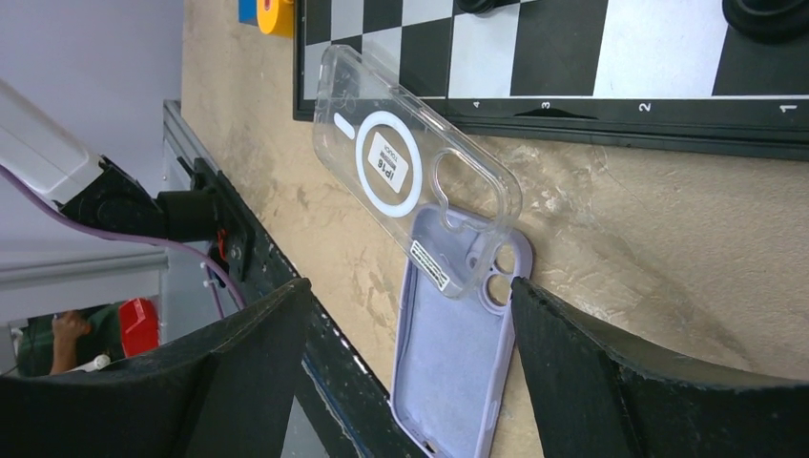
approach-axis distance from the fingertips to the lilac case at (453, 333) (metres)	0.038
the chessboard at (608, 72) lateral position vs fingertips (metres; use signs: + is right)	0.069
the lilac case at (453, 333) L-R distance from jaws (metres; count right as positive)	0.026
